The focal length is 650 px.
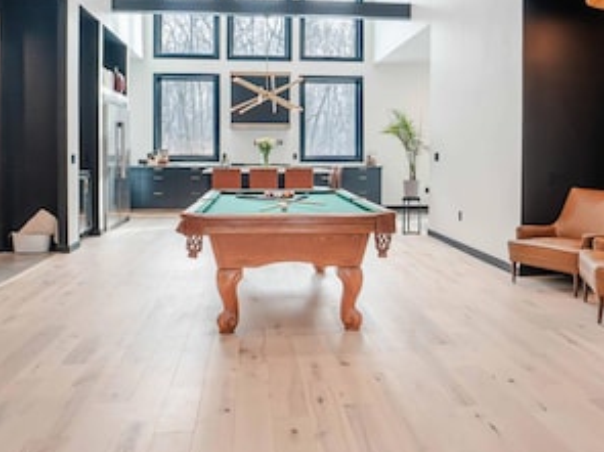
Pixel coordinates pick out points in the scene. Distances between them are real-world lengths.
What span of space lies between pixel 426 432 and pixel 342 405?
43 cm

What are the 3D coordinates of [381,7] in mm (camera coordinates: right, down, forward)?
(1185, -3242, 9358)

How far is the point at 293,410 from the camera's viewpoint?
2899 mm

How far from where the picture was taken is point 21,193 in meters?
7.31

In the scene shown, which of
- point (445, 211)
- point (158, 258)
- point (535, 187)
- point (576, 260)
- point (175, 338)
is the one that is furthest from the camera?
point (445, 211)

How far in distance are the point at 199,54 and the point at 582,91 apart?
7955 millimetres

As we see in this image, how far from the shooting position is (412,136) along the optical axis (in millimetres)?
11725

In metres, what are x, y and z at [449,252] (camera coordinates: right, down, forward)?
(1.67, 0.28, 7.39)

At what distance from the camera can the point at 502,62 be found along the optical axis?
20.1 feet

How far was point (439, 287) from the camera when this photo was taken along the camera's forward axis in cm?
549

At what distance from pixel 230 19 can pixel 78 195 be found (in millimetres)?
5647

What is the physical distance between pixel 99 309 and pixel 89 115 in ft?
14.6

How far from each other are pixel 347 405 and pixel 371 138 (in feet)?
32.2

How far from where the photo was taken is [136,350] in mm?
3766

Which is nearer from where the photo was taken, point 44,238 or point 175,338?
point 175,338

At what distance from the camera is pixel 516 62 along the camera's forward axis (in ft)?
19.0

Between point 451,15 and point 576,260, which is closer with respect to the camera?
point 576,260

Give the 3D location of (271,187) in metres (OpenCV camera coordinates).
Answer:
(-0.41, -0.56, 9.02)

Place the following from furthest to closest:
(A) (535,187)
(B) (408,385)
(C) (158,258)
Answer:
(C) (158,258) > (A) (535,187) > (B) (408,385)

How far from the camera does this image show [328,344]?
389 cm

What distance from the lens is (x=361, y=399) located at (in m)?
3.01

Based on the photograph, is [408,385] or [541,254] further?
[541,254]

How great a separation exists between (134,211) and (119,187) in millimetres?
1712
